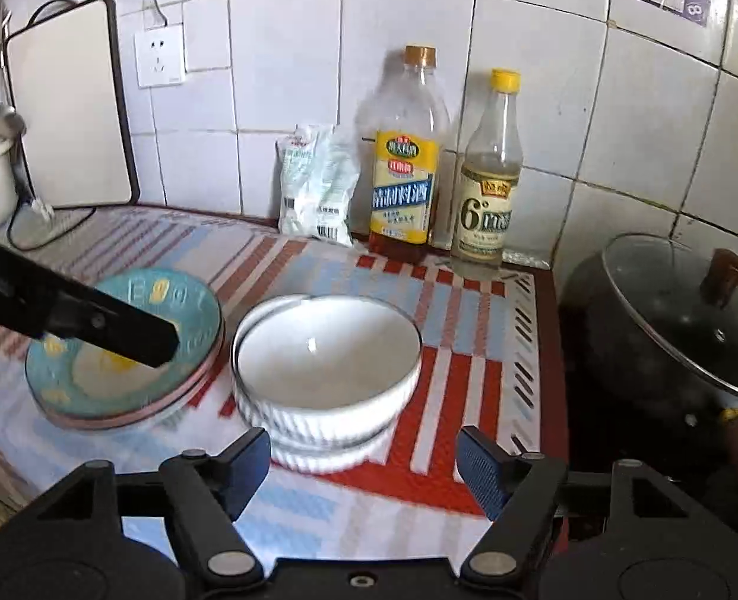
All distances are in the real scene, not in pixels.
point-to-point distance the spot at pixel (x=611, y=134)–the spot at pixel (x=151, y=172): 671 millimeters
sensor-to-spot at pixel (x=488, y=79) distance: 444 millimeters
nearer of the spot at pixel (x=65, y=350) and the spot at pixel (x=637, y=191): The spot at pixel (x=65, y=350)
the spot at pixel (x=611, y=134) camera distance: 435 millimeters
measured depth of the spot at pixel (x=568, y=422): 352 millimeters
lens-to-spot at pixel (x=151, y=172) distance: 638 millimeters
